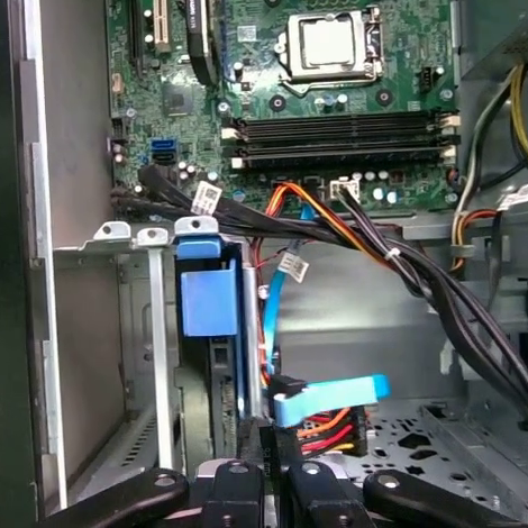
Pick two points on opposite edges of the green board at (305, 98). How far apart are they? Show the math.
Real size ≈ 24.2 cm
Edge pixels: (111, 98), (453, 98)
Size in the image = 453 - 111 = 342 px
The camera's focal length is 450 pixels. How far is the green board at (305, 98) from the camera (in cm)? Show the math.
Distance from the camera = focal length × real size / size in the image = 450 × 24.2 / 342 = 31.8 cm
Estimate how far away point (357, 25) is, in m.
0.31
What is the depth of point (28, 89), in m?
0.17
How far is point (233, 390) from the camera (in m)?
0.19
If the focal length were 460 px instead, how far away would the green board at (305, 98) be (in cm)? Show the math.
Distance from the camera = focal length × real size / size in the image = 460 × 24.2 / 342 = 32.5 cm
